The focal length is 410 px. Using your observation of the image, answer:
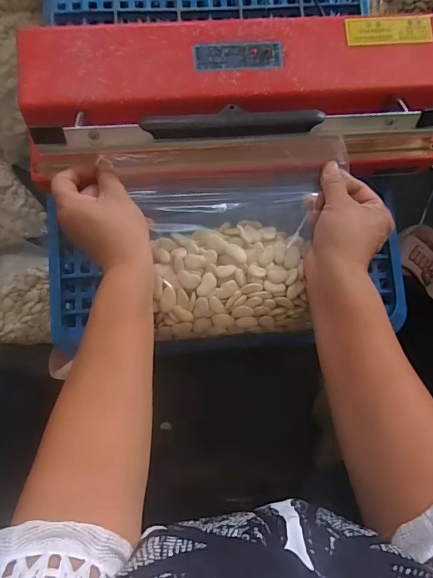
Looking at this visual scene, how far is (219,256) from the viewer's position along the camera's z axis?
1.317 feet

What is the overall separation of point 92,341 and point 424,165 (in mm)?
393

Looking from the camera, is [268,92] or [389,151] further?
[389,151]

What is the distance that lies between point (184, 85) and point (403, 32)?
0.23m

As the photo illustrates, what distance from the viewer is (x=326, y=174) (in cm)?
38.9

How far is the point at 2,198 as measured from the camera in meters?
0.70

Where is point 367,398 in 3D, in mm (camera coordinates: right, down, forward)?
(118, 86, 317)

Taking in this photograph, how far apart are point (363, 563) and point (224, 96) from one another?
1.259 ft

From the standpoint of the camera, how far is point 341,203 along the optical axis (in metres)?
0.37

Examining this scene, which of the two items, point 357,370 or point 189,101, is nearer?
point 357,370

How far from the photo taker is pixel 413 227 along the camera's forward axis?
77.6 centimetres

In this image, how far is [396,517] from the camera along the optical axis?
0.30m

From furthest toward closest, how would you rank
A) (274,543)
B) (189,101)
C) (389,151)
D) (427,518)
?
(389,151), (189,101), (427,518), (274,543)

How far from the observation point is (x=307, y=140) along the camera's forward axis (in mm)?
406

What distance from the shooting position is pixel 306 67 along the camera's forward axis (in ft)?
1.32

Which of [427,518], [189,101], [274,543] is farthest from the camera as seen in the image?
[189,101]

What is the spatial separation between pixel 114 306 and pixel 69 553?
0.563 feet

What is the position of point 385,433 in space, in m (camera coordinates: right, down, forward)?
(0.129, 0.110, 0.309)

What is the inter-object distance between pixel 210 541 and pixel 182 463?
537 mm

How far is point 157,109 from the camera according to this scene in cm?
39.0

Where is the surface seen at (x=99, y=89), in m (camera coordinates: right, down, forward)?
(-0.113, -0.192, 0.391)

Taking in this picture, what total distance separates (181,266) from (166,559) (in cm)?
24.0

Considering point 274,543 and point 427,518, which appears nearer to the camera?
point 274,543
